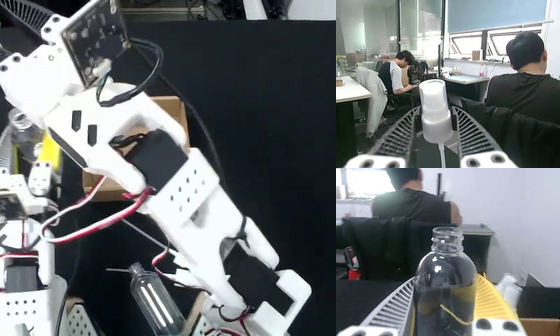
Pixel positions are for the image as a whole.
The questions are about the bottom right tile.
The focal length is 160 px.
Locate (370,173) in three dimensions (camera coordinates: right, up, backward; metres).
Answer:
(-0.886, 0.923, -1.935)

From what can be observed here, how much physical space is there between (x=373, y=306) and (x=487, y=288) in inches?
14.03

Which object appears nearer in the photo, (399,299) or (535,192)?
(399,299)

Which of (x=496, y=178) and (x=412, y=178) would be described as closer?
(x=412, y=178)

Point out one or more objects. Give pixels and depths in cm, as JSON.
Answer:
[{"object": "bottle", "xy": [447, 259], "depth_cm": 9.9}]

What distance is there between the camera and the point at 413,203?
0.808 metres

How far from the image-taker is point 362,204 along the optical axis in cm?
188.8

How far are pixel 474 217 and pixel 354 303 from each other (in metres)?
1.491

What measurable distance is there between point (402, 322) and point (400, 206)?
801mm

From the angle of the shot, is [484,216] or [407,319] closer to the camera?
[407,319]

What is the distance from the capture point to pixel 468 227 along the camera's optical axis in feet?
5.511

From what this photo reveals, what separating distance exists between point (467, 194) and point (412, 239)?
116.9 cm

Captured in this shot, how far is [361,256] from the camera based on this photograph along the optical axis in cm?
68.2

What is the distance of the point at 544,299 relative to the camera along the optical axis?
458mm

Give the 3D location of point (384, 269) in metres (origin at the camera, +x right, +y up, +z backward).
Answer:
(-0.268, -0.086, -0.719)

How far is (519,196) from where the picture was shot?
1.543 meters

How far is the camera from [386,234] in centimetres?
65.2

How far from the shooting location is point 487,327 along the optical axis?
0.076m
